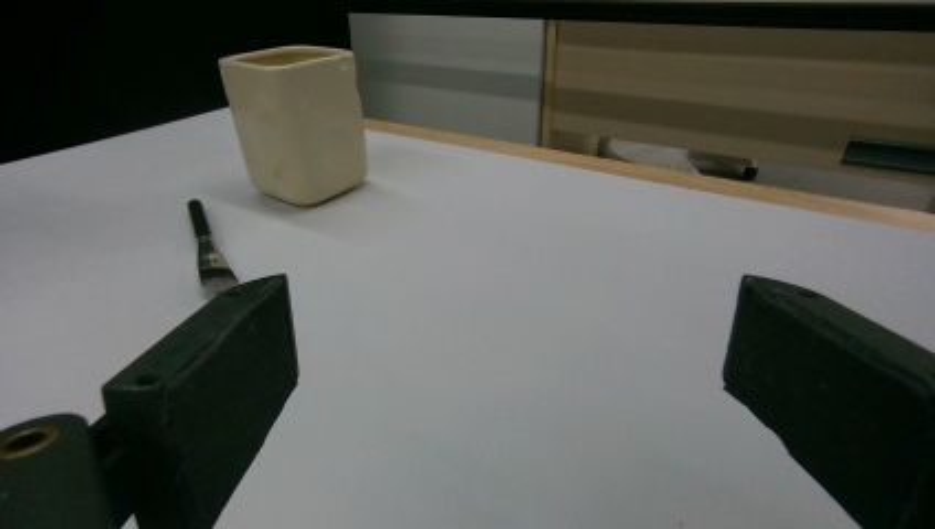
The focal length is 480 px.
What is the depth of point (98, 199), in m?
0.41
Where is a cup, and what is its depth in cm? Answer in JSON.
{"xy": [289, 82], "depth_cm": 32.9}
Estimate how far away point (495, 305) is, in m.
0.27
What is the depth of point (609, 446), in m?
0.19
